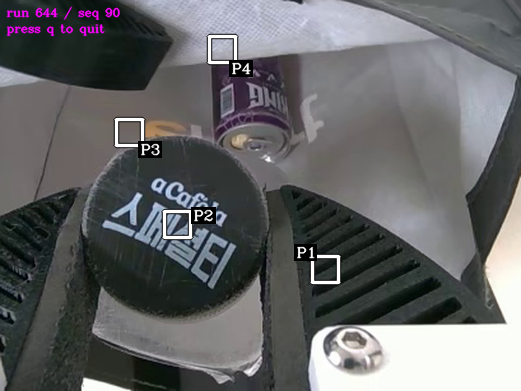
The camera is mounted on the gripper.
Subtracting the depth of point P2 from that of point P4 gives 86 millimetres.
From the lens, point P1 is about 93 millimetres away.
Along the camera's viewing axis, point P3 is 373 millimetres out.
